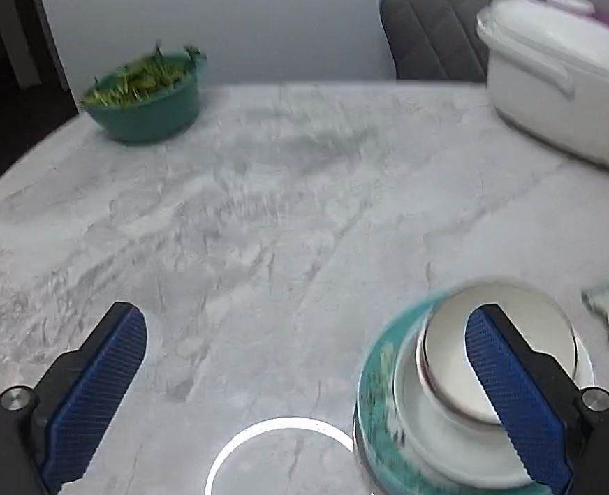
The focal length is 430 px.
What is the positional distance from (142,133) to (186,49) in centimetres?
16.6

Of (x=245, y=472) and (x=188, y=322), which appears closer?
(x=245, y=472)

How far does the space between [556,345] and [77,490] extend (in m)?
0.39

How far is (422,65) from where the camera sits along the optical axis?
1.02 metres

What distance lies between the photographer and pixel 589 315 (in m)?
0.37

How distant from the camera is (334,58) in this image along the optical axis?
3.533 feet

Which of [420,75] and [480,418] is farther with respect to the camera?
[420,75]

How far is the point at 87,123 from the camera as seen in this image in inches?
29.36

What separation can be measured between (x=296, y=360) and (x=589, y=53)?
51.0 centimetres

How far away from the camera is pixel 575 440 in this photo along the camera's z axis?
0.07 m

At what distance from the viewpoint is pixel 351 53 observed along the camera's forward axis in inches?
41.66

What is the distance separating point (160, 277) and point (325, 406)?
24.1 cm

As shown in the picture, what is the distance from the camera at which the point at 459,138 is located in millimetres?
610

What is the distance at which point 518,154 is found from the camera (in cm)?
57.2

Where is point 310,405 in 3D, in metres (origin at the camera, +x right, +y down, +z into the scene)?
(0.005, 0.136, 0.353)

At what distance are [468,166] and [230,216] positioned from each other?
331 millimetres

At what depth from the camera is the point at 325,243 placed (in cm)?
49.2

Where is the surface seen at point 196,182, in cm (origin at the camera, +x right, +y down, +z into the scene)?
(-15.2, -9.0, 59.1)

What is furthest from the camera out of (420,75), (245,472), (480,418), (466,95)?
(420,75)

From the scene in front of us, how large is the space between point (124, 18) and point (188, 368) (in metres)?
1.10

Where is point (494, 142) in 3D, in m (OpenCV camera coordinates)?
(0.289, -0.153, 0.598)

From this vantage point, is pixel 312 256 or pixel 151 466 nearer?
pixel 151 466

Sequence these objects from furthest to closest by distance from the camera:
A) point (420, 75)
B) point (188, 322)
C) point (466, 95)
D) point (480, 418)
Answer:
1. point (420, 75)
2. point (466, 95)
3. point (188, 322)
4. point (480, 418)
